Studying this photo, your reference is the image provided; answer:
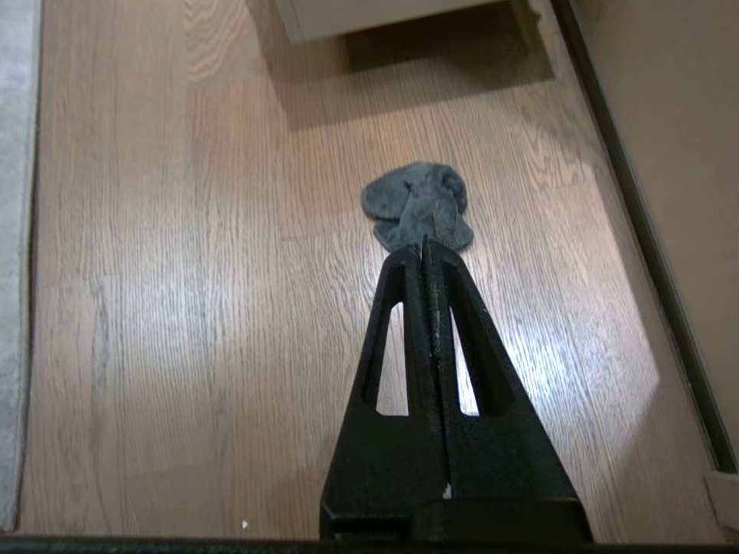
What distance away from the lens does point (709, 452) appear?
23.91 inches

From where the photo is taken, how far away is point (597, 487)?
2.000 feet

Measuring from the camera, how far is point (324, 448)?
63.9 centimetres

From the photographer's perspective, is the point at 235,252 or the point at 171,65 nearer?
the point at 235,252

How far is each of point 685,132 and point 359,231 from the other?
0.43 metres

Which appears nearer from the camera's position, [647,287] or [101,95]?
[647,287]

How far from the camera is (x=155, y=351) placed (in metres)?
0.71

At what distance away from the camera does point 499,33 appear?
2.642ft

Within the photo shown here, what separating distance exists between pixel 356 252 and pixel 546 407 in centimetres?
33.6

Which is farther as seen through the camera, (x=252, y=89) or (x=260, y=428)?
(x=252, y=89)

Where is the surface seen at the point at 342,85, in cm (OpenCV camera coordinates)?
(-4.8, -31.5, 80.3)

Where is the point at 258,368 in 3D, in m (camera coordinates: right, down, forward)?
(-0.157, 0.124, 0.688)

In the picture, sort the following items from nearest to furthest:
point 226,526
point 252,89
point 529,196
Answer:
point 226,526 → point 529,196 → point 252,89

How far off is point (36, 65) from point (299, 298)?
2.153 ft

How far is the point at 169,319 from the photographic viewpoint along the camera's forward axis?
28.32 inches

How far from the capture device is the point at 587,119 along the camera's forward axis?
754 millimetres

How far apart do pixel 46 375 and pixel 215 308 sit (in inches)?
10.38

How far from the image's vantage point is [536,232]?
70.4cm

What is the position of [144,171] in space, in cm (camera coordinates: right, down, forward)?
(-36.4, -17.0, 79.3)

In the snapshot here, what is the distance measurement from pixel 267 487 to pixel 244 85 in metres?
0.62

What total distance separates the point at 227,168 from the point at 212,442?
0.41 meters

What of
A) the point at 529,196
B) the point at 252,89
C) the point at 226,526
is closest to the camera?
the point at 226,526

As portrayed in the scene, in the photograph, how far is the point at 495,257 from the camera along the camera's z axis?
699 mm
